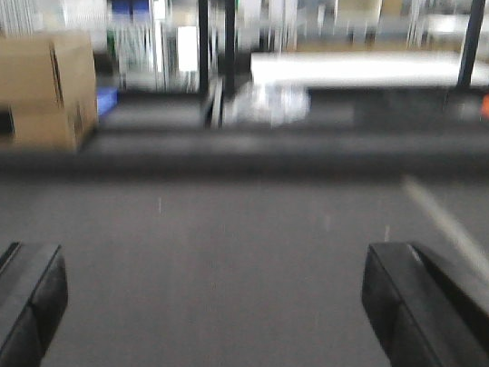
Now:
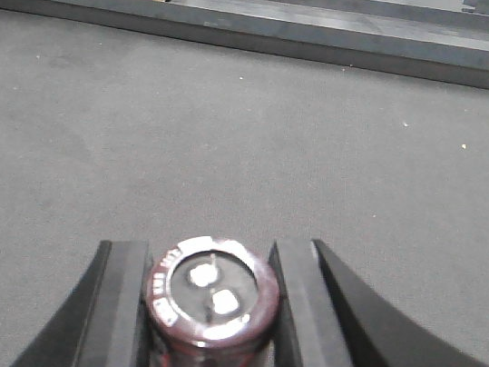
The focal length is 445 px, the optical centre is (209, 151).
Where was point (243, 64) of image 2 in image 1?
[161, 197]
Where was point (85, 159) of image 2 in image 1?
out of view
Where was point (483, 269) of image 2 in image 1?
hidden
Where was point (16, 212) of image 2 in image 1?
out of view
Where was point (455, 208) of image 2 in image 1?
hidden
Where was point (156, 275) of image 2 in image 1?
moved
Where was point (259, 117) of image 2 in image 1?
[183, 245]
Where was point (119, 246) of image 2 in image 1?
on the gripper
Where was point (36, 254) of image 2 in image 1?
out of view
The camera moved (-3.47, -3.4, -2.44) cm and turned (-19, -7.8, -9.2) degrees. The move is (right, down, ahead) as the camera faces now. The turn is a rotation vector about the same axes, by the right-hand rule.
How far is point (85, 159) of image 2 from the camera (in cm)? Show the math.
Match in image 1: out of view, so can't triangulate
Depth by eye ≈ 66.2 cm
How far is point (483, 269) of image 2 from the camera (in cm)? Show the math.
Match in image 1: hidden, so can't triangulate
Depth by eye ≈ 56.5 cm
